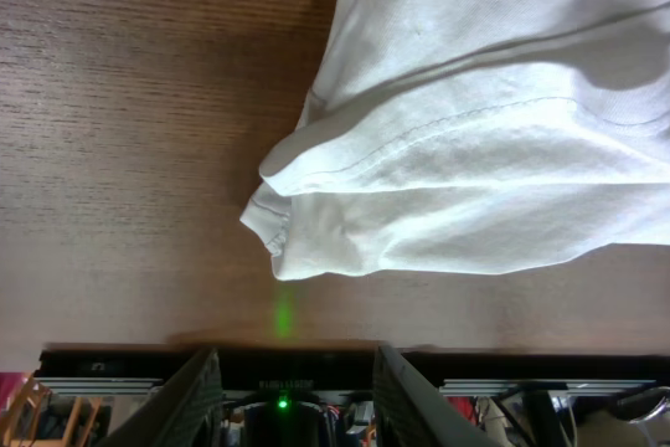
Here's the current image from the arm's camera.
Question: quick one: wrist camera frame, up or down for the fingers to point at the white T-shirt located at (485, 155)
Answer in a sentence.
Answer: Go up.

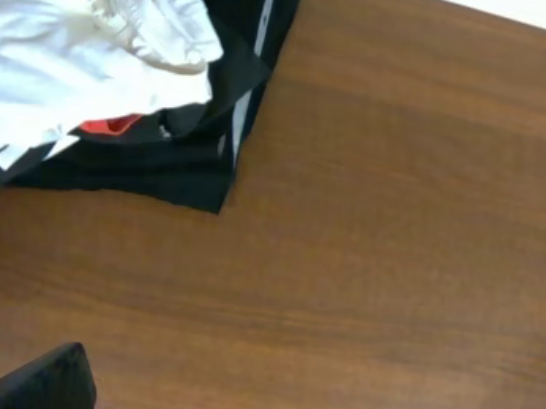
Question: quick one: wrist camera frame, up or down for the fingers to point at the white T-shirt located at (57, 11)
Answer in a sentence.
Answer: Go up.

